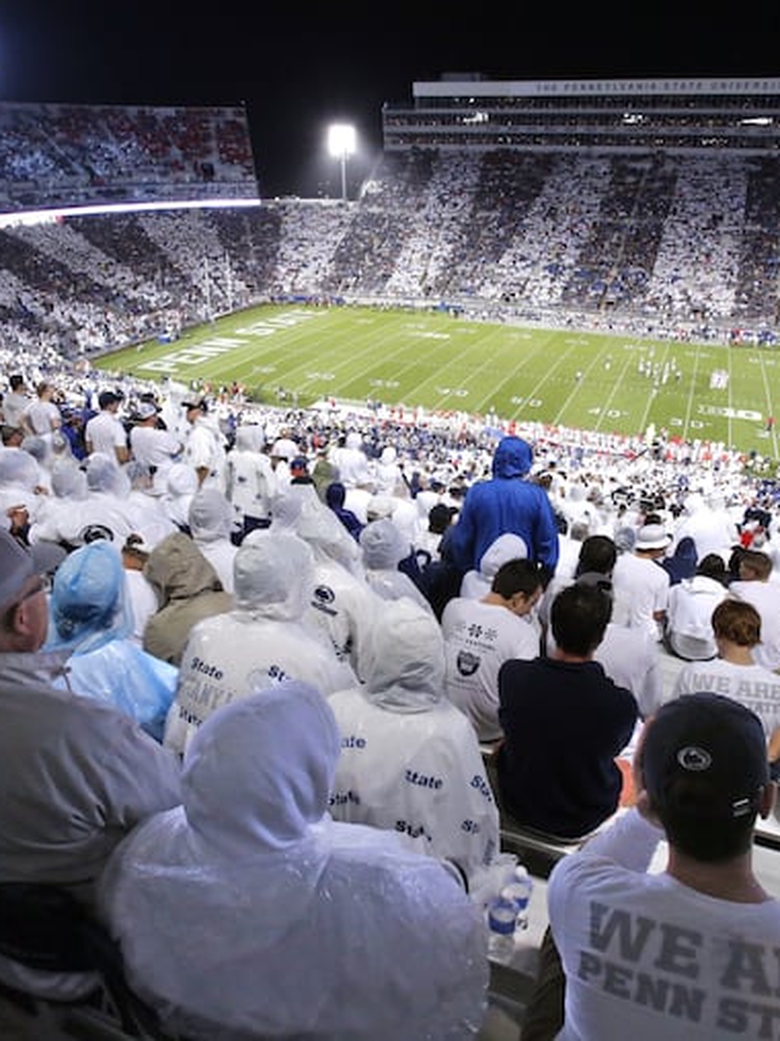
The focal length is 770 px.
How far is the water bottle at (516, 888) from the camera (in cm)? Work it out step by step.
Opposite edges: (517, 864), (523, 913)
Actual size ≈ 18.3 cm
Apparent size = √((523 - 517)² + (913 - 864)²) = 49 px
Distance from the camera = focal length · actual size / apparent size = 770 · 18.3 / 49 = 287.6 cm
